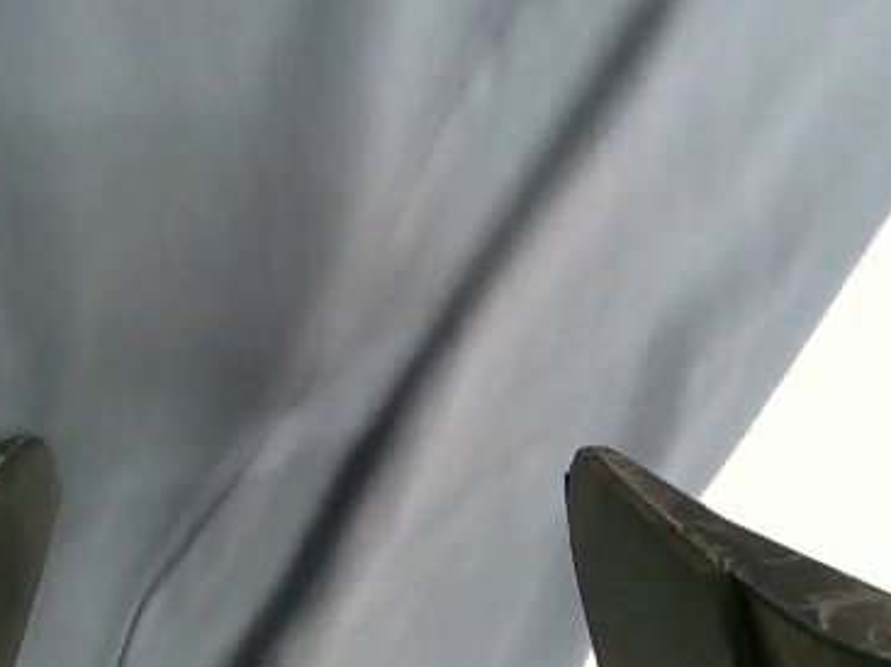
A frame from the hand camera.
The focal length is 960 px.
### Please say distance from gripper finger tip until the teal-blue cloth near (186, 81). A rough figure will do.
~6 centimeters

